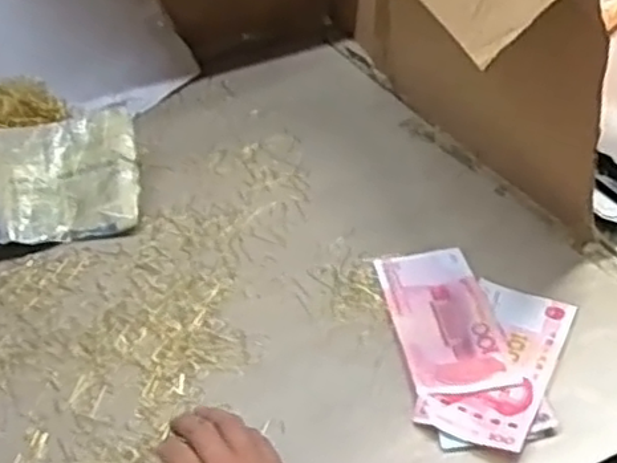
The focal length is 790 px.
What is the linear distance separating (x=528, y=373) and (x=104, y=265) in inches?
14.67

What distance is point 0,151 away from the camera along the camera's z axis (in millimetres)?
765

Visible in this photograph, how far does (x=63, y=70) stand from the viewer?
927mm

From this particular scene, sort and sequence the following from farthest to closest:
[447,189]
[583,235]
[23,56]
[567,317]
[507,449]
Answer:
[23,56]
[447,189]
[583,235]
[567,317]
[507,449]

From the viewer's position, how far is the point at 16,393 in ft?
1.964

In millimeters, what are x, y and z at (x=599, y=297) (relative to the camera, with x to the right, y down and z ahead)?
(230, 52, 643)

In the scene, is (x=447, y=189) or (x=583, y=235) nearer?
(x=583, y=235)

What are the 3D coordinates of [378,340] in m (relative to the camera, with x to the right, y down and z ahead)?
(0.054, 0.085, 0.619)

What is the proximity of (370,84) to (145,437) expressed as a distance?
1.711 feet

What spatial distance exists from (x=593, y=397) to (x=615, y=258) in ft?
0.506

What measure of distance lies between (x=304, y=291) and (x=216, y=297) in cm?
7.5

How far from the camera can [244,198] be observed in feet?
2.511

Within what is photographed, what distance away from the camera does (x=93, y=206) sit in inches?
29.36

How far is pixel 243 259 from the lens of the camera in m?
0.706

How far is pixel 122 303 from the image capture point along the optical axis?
66.9 centimetres

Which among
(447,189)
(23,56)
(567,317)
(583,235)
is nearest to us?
(567,317)

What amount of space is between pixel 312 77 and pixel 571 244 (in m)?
0.383

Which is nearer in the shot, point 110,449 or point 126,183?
point 110,449

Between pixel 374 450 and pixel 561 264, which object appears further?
pixel 561 264

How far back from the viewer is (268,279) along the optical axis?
2.241ft

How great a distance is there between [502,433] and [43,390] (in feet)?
1.118

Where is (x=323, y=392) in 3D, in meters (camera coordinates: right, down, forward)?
(0.010, 0.118, 0.583)

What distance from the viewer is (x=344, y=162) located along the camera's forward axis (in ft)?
2.637
